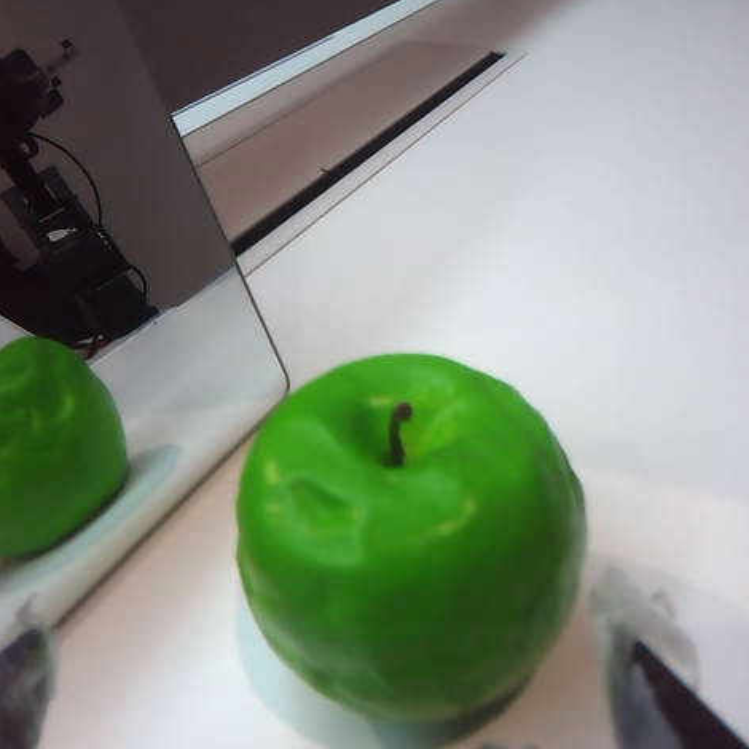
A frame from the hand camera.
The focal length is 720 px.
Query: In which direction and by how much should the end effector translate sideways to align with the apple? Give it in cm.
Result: It's 1.2 centimeters right.
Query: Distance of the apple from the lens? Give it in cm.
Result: It's 13.4 centimeters away.
